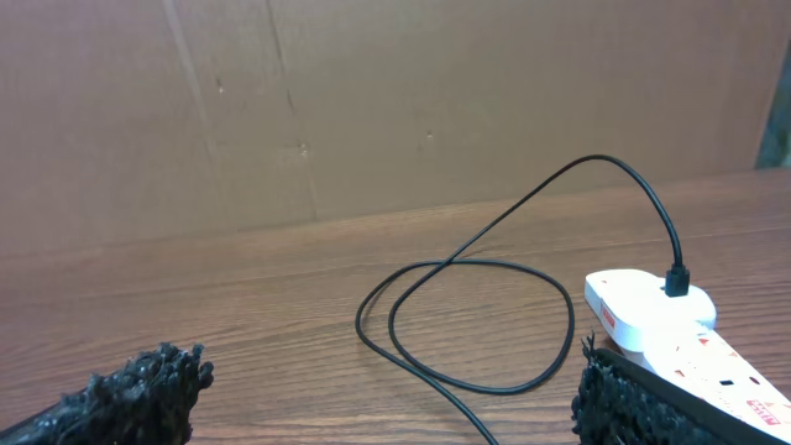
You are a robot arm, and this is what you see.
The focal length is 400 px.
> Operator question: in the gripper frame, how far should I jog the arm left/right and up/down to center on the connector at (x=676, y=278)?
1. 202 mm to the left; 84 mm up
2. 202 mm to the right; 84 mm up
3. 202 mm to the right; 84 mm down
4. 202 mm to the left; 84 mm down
3. 202 mm to the right; 84 mm down
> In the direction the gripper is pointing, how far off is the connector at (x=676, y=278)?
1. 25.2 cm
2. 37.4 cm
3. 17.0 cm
3. 17.0 cm
